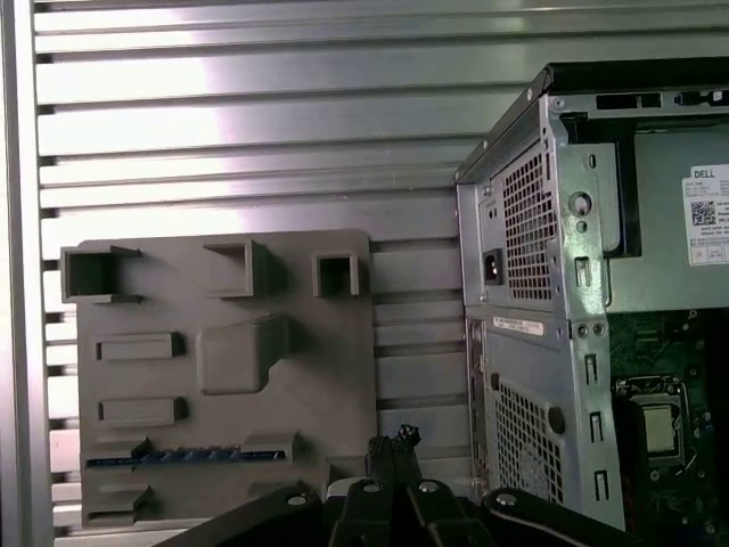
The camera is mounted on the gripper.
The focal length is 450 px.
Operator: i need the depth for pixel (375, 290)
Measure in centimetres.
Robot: Maybe 34 cm.
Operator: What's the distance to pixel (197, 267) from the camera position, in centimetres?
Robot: About 33 cm from the camera.
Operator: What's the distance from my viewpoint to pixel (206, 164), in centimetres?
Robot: Around 34 cm.
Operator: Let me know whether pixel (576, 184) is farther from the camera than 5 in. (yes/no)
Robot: yes
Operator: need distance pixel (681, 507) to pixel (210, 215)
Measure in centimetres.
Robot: roughly 41 cm
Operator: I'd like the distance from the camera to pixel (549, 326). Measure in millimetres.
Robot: 190 mm or so.
